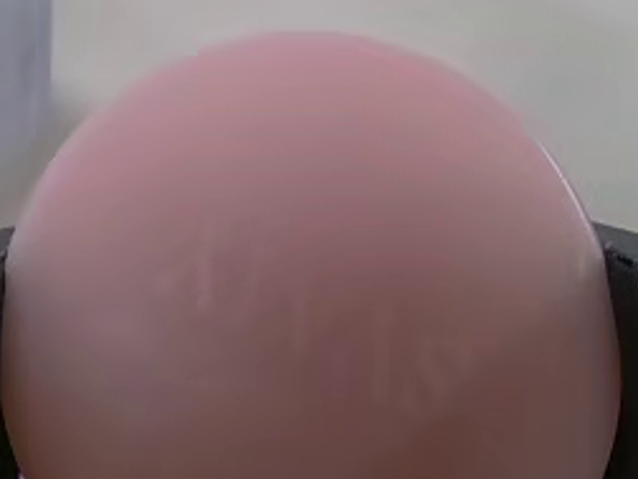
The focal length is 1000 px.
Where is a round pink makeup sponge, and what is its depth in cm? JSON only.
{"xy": [312, 361], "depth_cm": 7.6}
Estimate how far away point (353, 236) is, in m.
0.079
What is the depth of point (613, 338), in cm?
8.3
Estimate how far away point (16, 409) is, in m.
0.083
